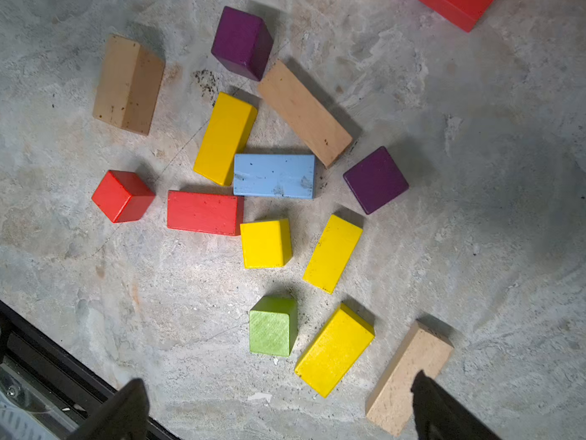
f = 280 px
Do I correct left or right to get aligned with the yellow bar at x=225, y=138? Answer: left
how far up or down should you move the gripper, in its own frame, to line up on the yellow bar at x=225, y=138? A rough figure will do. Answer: up by 2 inches
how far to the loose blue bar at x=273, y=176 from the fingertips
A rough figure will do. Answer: 6 inches
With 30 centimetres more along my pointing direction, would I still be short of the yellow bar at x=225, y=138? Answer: no
